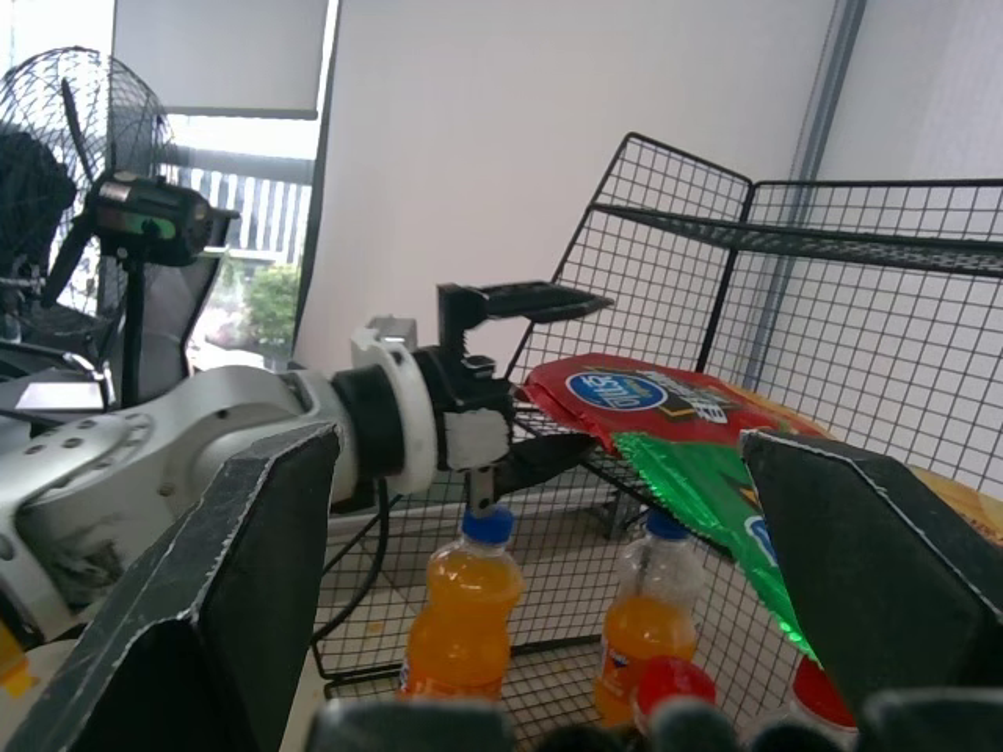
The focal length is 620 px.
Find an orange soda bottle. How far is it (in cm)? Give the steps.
Location: (458, 643)
Opposite edges: (428, 597), (510, 614)
Size in the image = √((510 - 428)² + (614 - 597)²) = 84 px
Actual size ≈ 4.7 cm
Distance from the camera = focal length × actual size / size in the image = 620 × 4.7 / 84 = 34.7 cm
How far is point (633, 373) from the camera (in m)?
0.365
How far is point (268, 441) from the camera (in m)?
0.088
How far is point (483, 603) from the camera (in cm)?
34.0
